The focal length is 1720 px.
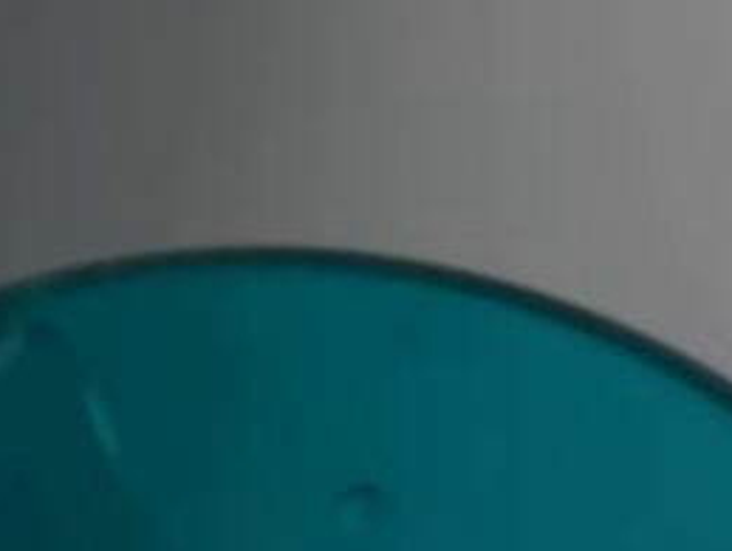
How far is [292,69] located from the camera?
0.425m

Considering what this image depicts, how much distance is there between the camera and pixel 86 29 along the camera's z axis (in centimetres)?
44.0

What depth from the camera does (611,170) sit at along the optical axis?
15.76 inches

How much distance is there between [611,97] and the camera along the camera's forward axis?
40.5 cm

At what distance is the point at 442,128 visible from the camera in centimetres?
41.2

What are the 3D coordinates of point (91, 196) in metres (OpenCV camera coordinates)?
(-0.068, -0.020, 0.426)

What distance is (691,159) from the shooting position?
39.7 centimetres

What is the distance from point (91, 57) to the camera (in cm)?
43.7

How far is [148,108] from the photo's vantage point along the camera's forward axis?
430 mm

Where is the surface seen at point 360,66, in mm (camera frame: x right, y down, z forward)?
(-1, -51, 421)

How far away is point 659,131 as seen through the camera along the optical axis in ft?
1.314
